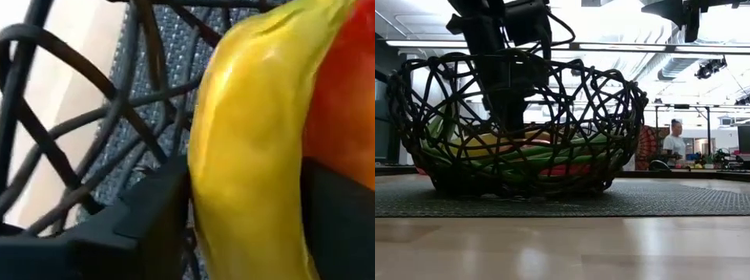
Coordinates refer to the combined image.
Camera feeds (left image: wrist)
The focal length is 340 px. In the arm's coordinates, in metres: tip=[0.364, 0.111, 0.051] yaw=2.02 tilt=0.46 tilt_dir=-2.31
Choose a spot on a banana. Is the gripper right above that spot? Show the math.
Banana: at (246, 152)
Going straight down, the gripper lands at: (249, 172)
Offset right in the picture ≈ 0.003 m
Offset up in the picture ≈ 0.008 m
Picture right, in the arm's axes = (cos(yaw), sin(yaw)) = (cos(2.02), sin(2.02)) = (-0.434, 0.901)
Picture up, in the arm's axes = (-sin(yaw), cos(yaw)) = (-0.901, -0.434)
Move = offset right · picture right + offset up · picture up = 0.003 · (-0.434, 0.901) + 0.008 · (-0.901, -0.434) = (-0.009, -0.001) m
Goal = tip + move = (0.364, 0.111) + (-0.009, -0.001) = (0.355, 0.110) m
Distance to move = √((-0.009)² + (-0.001)²) = 0.009 m
Lined up (within 0.02 m)? 0.009 < 0.02, so yes
